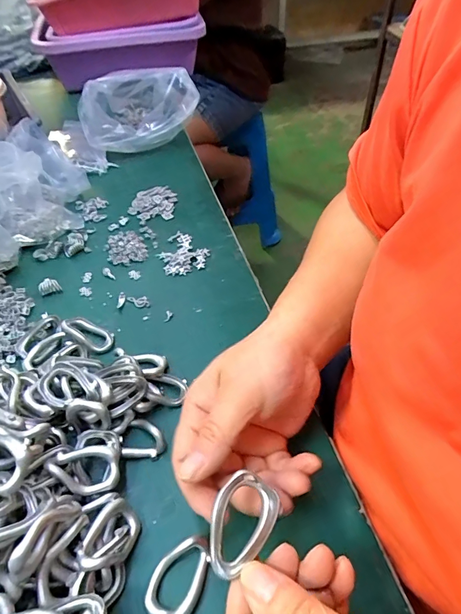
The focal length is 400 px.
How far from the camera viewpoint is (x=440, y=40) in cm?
19.3

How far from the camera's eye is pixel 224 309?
0.38 meters

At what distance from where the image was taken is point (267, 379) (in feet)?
0.74

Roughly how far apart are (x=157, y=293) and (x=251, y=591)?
279 millimetres

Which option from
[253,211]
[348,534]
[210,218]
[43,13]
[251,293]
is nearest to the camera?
[348,534]

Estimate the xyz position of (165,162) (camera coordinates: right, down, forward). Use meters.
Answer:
(-0.091, -0.204, 0.566)

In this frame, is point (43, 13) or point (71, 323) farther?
point (43, 13)

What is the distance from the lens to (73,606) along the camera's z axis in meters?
0.21

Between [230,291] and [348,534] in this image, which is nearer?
[348,534]

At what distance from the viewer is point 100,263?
0.43 meters

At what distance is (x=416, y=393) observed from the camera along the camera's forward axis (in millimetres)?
202

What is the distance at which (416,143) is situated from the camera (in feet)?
0.68

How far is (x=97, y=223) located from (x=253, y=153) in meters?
0.87

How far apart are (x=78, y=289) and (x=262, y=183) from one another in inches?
40.85

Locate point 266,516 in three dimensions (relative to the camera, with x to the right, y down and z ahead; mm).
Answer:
(18, 102, 196)

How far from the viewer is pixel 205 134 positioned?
1041 mm

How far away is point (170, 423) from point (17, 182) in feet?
0.93

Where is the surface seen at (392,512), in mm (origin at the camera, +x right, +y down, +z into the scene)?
(97, 123, 241)

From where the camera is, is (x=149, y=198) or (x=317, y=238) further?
(x=149, y=198)

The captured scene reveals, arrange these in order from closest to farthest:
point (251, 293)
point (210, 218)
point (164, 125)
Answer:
point (251, 293), point (210, 218), point (164, 125)

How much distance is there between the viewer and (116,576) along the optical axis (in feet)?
0.78

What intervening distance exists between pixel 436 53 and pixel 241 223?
3.956 ft

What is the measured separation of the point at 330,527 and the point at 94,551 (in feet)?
0.47
